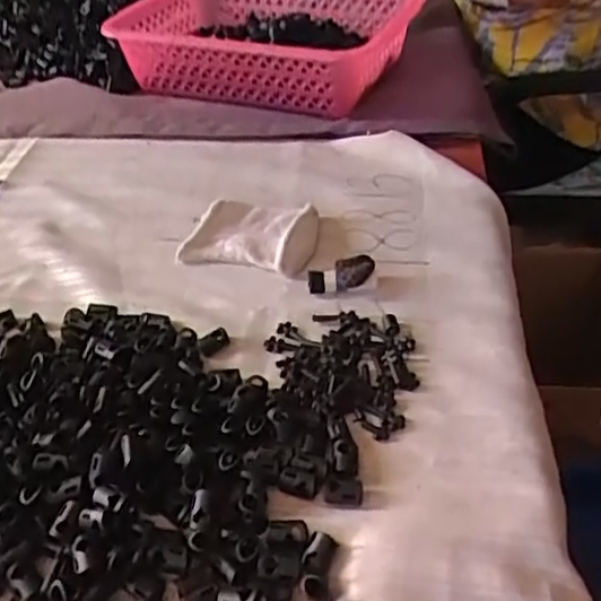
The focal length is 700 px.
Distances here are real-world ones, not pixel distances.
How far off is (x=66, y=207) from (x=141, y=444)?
0.919 ft

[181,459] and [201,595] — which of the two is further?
[181,459]

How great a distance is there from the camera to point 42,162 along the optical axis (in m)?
0.633

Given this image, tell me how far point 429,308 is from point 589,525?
1.031 feet

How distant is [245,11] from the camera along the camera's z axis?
740 mm

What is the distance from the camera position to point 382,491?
35.6 centimetres

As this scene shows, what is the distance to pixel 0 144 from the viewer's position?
2.159 feet

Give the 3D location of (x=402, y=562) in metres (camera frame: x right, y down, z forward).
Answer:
(0.047, 0.121, 0.323)

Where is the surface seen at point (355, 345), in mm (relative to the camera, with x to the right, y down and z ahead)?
(34, 28, 431)

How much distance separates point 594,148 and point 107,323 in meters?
0.495

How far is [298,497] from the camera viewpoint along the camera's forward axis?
1.171ft

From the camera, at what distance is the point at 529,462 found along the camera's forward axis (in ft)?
1.187

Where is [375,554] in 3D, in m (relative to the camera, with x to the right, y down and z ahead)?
(0.035, 0.119, 0.327)

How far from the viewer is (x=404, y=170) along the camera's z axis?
1.774ft

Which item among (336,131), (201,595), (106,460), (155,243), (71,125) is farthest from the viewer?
(71,125)

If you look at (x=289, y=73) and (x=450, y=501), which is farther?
(x=289, y=73)

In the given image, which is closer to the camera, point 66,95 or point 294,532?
point 294,532

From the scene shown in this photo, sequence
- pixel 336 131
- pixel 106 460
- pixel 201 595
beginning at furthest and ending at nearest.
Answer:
pixel 336 131
pixel 106 460
pixel 201 595

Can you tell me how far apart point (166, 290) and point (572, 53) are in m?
0.386

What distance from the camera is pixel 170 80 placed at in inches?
26.88

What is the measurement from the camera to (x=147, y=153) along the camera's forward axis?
2.055 ft

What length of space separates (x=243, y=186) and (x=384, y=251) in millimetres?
155

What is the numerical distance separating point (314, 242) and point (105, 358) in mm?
173
